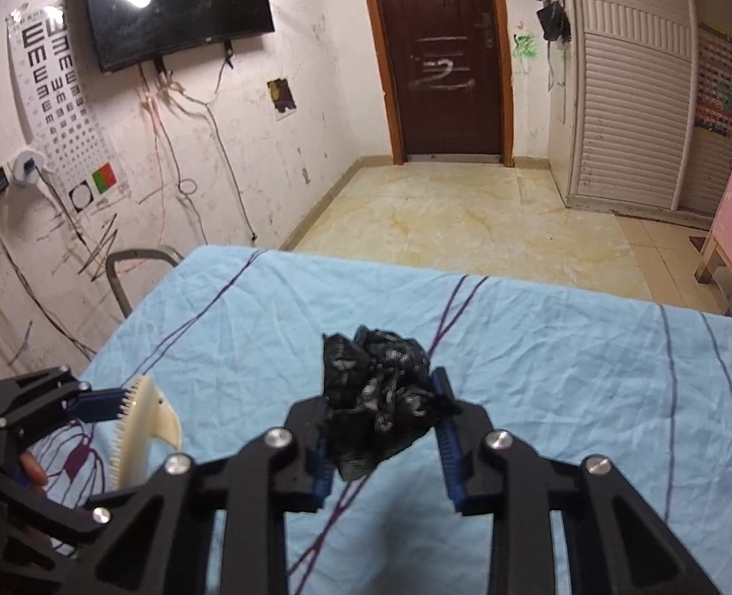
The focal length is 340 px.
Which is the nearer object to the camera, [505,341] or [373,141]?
[505,341]

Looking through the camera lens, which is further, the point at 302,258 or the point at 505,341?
the point at 302,258

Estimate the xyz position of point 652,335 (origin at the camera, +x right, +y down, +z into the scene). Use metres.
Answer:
(0.193, 0.026, 0.164)

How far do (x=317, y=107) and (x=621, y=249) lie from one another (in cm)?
189.9

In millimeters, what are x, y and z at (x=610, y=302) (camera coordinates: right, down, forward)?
(174, 3, 193)

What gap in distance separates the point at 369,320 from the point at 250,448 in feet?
0.535

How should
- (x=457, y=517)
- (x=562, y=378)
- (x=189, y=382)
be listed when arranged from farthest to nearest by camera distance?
(x=189, y=382)
(x=562, y=378)
(x=457, y=517)

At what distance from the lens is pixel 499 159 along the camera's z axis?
2.162 m

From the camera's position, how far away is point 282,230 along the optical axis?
5.469 feet

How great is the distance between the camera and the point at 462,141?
2180mm

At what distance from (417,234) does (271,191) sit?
759 millimetres

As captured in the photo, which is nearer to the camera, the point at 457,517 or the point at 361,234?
the point at 457,517

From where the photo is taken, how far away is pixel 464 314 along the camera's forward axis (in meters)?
0.220

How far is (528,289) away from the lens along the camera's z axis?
22.2 cm

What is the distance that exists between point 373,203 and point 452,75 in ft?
3.556

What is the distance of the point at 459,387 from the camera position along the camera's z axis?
182 millimetres

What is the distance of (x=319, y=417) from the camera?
0.308ft

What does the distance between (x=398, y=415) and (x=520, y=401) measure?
0.112m

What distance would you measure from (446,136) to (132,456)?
2.527 meters

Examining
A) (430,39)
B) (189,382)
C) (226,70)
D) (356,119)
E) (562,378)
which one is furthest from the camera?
(356,119)

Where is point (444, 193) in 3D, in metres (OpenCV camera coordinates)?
(0.476, -0.634, 1.939)

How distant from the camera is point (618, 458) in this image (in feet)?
0.404

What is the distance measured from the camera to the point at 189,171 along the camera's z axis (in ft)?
3.427
